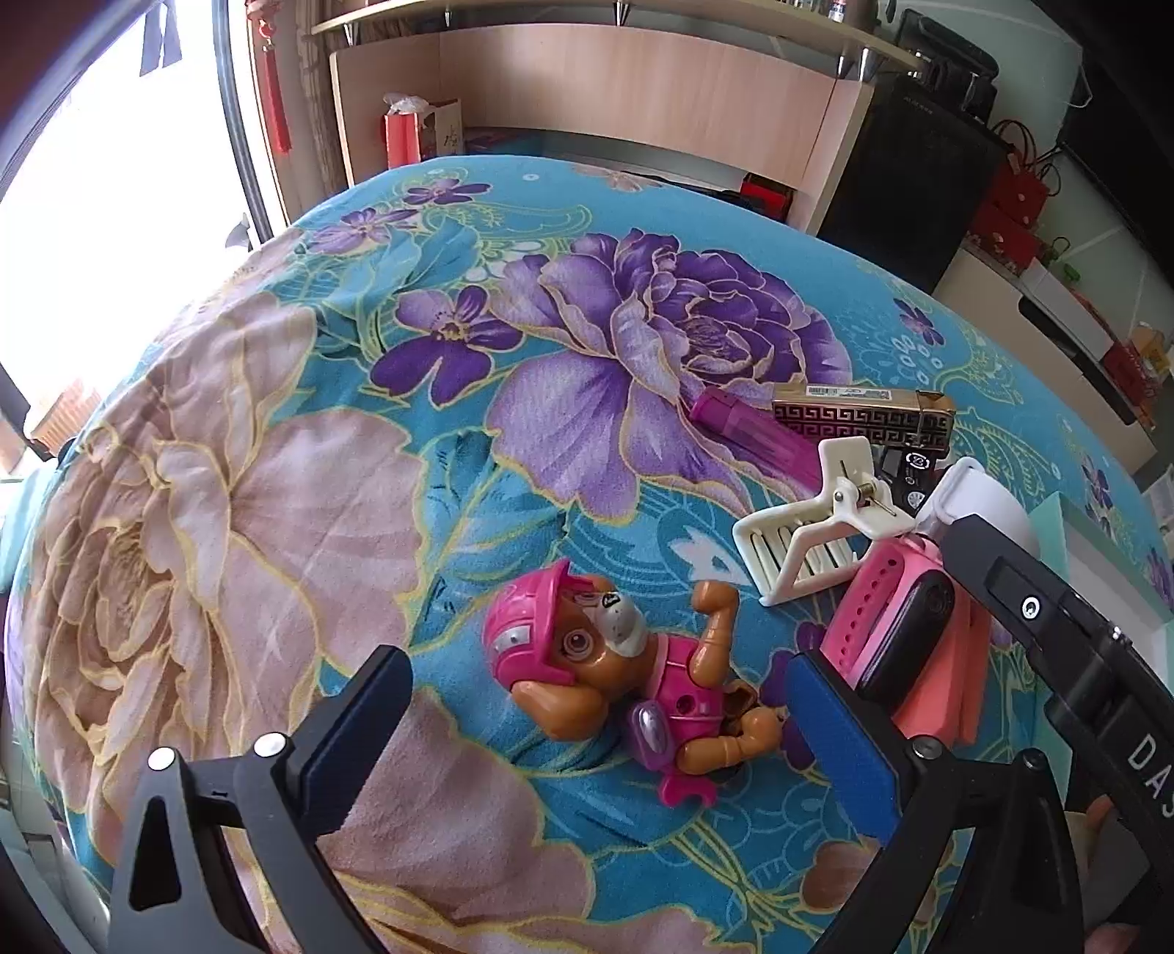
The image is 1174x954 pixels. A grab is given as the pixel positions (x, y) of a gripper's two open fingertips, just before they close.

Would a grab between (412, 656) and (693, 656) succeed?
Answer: No

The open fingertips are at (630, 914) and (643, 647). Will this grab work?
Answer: No

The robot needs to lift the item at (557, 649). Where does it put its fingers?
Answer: [[614, 839], [638, 569]]

